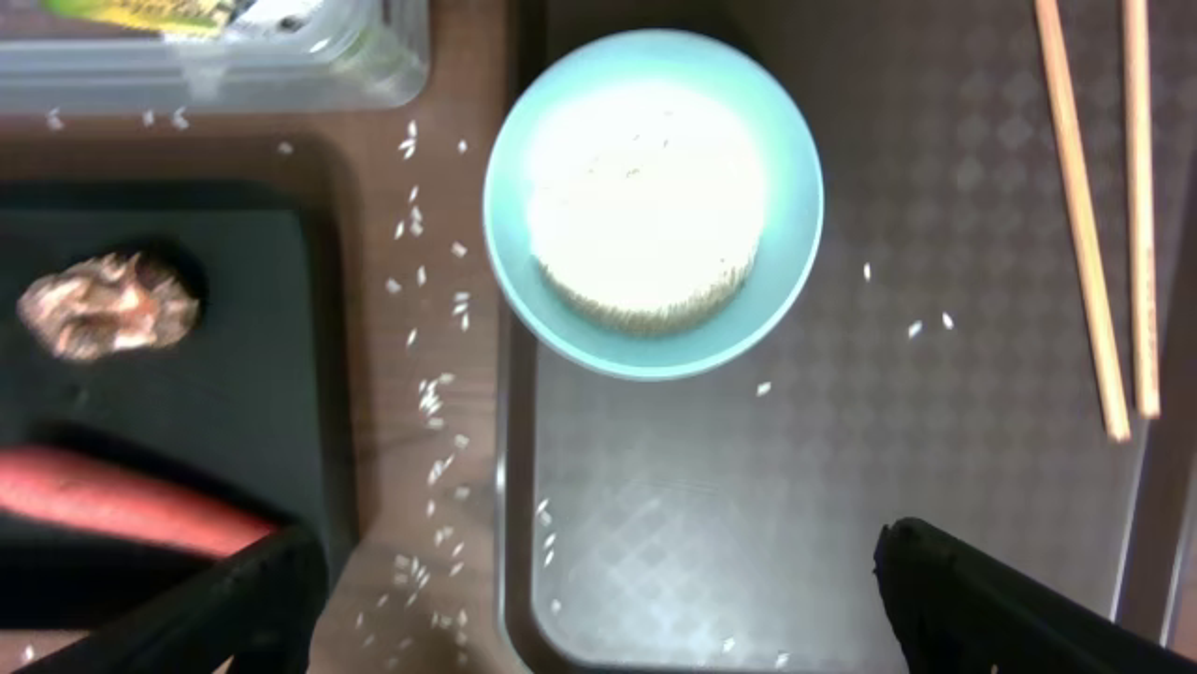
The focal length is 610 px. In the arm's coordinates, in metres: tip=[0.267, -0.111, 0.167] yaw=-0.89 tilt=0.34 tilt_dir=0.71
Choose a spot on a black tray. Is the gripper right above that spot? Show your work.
Black tray: pixel (721, 493)
Where the gripper would land: (604, 368)
Offset right in the image ≈ 0.053 m
Offset up in the image ≈ -0.057 m
Image right, in the arm's axes = (cos(yaw), sin(yaw)) = (cos(-0.89), sin(-0.89)) = (0.629, -0.777)
Image up, in the arm's axes = (-sin(yaw), cos(yaw)) = (0.777, 0.629)
Move = offset right · image right + offset up · image up = 0.053 · (0.629, -0.777) + (-0.057) · (0.777, 0.629) = (-0.011, -0.077) m
New position = tip + move = (0.267, -0.111) + (-0.011, -0.077) = (0.256, -0.188) m
Length of the move = √((-0.011)² + (-0.077)²) = 0.078 m
Lined up (within 0.02 m)? 0.078 ≥ 0.02, so no
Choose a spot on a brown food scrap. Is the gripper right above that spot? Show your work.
Brown food scrap: pixel (109, 307)
Where the gripper would land: (604, 368)
Offset right in the image ≈ -0.208 m
Offset up in the image ≈ 0.024 m
Image right, in the arm's axes = (cos(yaw), sin(yaw)) = (cos(-0.89), sin(-0.89)) = (0.629, -0.777)
Image up, in the arm's axes = (-sin(yaw), cos(yaw)) = (0.777, 0.629)
Move = offset right · image right + offset up · image up = -0.208 · (0.629, -0.777) + 0.024 · (0.777, 0.629) = (-0.112, 0.177) m
New position = tip + move = (0.267, -0.111) + (-0.112, 0.177) = (0.155, 0.066) m
Length of the move = √((-0.112)² + 0.177²) = 0.209 m
Lined up (within 0.02 m)? 0.209 ≥ 0.02, so no
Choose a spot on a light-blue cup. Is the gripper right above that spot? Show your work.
Light-blue cup: pixel (679, 57)
Where the gripper would land: (604, 368)
Offset right in the image ≈ 0.025 m
Offset up in the image ≈ 0.118 m
Image right, in the arm's axes = (cos(yaw), sin(yaw)) = (cos(-0.89), sin(-0.89)) = (0.629, -0.777)
Image up, in the arm's axes = (-sin(yaw), cos(yaw)) = (0.777, 0.629)
Move = offset right · image right + offset up · image up = 0.025 · (0.629, -0.777) + 0.118 · (0.777, 0.629) = (0.107, 0.055) m
New position = tip + move = (0.267, -0.111) + (0.107, 0.055) = (0.374, -0.056) m
Length of the move = √(0.107² + 0.055²) = 0.120 m
Lined up (within 0.02 m)? 0.120 ≥ 0.02, so no
